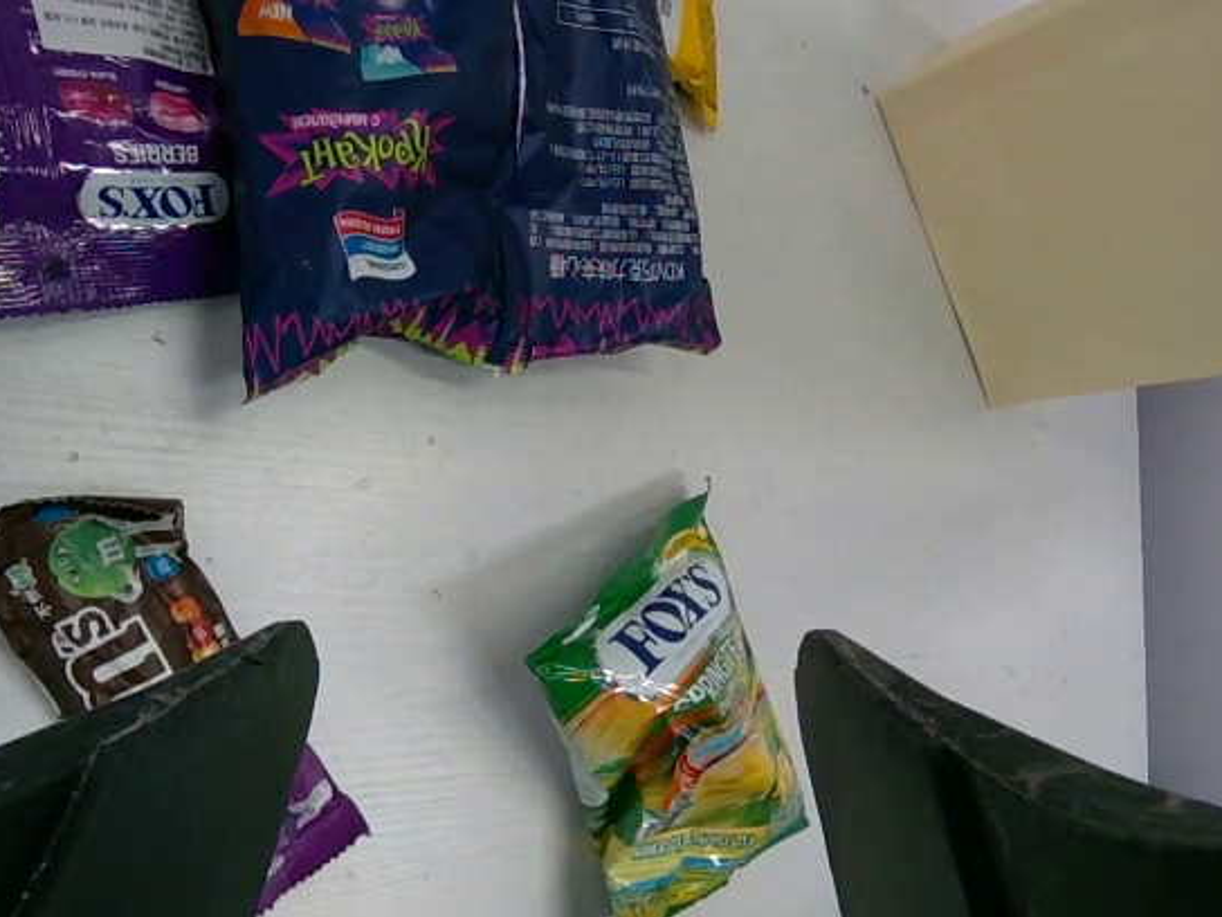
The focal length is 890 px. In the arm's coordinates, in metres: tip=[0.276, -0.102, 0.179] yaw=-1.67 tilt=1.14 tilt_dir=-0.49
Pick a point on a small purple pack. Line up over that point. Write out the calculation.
Small purple pack: pixel (93, 585)
Spot straight below the gripper: (229, 645)
Offset right in the picture ≈ -0.043 m
Offset up in the picture ≈ 0.016 m
Picture right, in the arm's axes = (cos(yaw), sin(yaw)) = (cos(-1.67), sin(-1.67)) = (-0.099, -0.995)
Picture up, in the arm's axes = (-sin(yaw), cos(yaw)) = (0.995, -0.099)
Move = offset right * picture right + offset up * picture up = -0.043 * (-0.099, -0.995) + 0.016 * (0.995, -0.099) = (0.020, 0.041) m
Target = tip + move = (0.276, -0.102) + (0.020, 0.041) = (0.296, -0.061) m
Distance to move = sqrt(0.020^2 + 0.041^2) = 0.046 m
Already lined up (within 0.02 m)? 0.046 >= 0.02, so no
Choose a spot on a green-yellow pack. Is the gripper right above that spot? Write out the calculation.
Green-yellow pack: pixel (686, 781)
Spot straight below the gripper: (229, 645)
Offset right in the picture ≈ 0.157 m
Offset up in the picture ≈ -0.051 m
Picture right, in the arm's axes = (cos(yaw), sin(yaw)) = (cos(-1.67), sin(-1.67)) = (-0.099, -0.995)
Picture up, in the arm's axes = (-sin(yaw), cos(yaw)) = (0.995, -0.099)
Move = offset right * picture right + offset up * picture up = 0.157 * (-0.099, -0.995) + (-0.051) * (0.995, -0.099) = (-0.066, -0.151) m
Target = tip + move = (0.276, -0.102) + (-0.066, -0.151) = (0.210, -0.253) m
Distance to move = sqrt((-0.066)^2 + (-0.151)^2) = 0.165 m
Lined up (within 0.02 m)? 0.165 >= 0.02, so no
